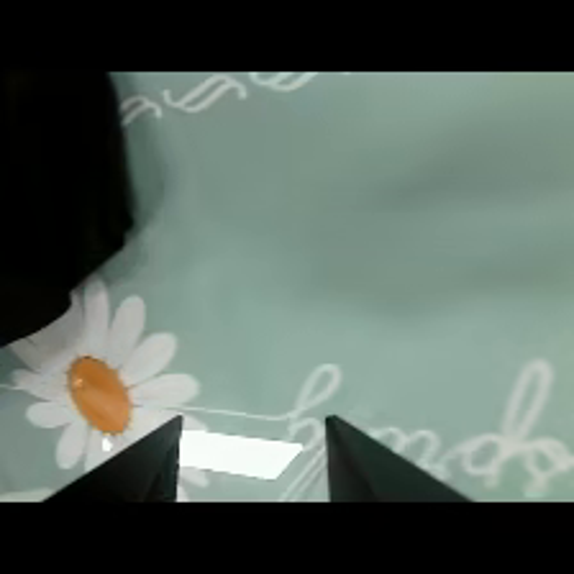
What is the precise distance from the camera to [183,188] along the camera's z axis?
22.6 cm

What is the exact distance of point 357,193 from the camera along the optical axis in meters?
0.190

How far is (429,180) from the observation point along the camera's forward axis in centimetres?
17.7

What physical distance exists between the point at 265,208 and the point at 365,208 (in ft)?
0.123

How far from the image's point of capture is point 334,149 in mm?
189

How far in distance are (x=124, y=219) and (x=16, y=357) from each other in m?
0.121

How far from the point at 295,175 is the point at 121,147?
78mm

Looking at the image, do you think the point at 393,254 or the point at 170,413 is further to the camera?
the point at 170,413

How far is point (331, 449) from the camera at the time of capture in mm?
184

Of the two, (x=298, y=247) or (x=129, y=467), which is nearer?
(x=129, y=467)

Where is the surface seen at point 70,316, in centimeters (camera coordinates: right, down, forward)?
(-8.7, -0.1, 28.7)

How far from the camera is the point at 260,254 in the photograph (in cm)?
21.8

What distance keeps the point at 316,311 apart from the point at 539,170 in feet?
0.280

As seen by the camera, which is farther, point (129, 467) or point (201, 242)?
point (201, 242)

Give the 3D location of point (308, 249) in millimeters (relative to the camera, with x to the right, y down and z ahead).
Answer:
(21, -24, 207)

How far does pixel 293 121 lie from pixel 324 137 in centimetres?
1.2

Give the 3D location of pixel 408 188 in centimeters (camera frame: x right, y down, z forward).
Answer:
(4.9, -4.0, 18.1)

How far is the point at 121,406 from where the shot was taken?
0.947ft

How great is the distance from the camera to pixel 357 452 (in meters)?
0.161

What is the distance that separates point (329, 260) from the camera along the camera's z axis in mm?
204

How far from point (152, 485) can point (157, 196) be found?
123 mm
